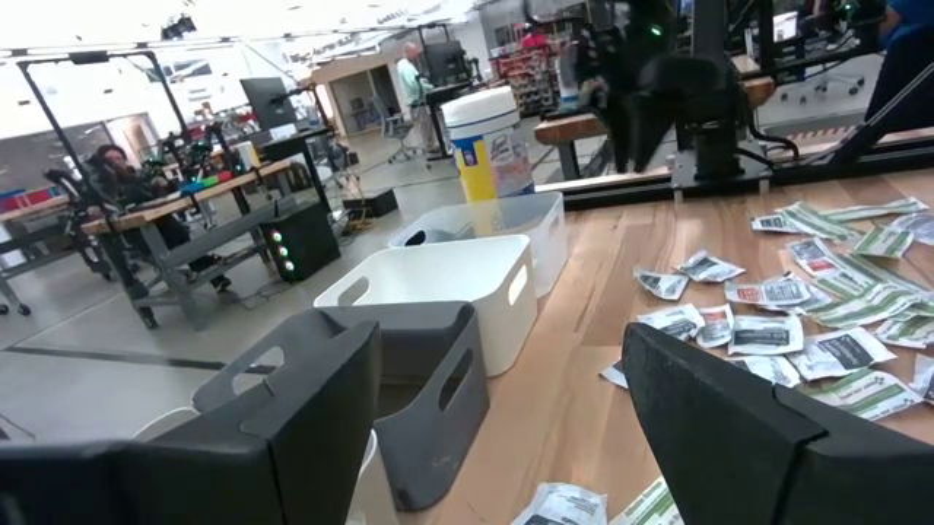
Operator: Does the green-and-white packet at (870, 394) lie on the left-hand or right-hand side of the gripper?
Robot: It's right for the green-and-white packet at (870, 394).
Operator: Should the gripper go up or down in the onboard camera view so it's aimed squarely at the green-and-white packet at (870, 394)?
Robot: Go down to aim at the green-and-white packet at (870, 394).
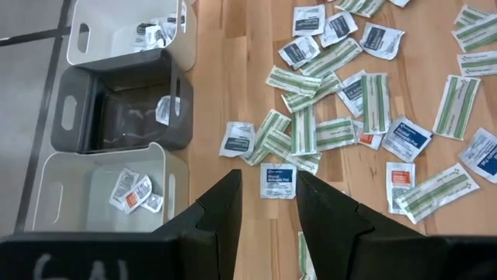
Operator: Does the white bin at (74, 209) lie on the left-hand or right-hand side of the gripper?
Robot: It's left for the white bin at (74, 209).
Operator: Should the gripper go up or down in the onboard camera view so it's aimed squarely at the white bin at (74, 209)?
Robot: Go down to aim at the white bin at (74, 209).
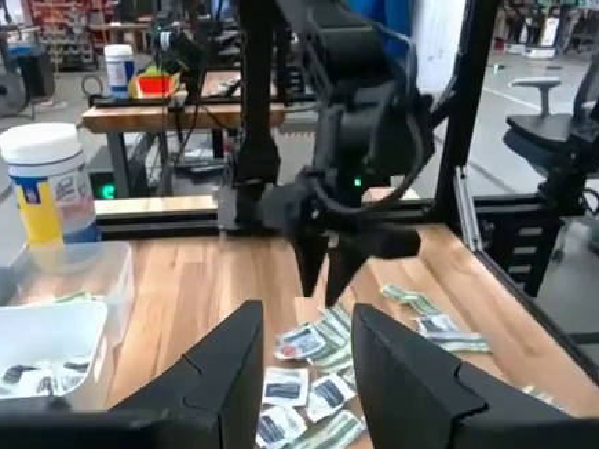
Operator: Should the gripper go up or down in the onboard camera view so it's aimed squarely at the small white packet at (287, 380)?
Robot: Go down to aim at the small white packet at (287, 380).
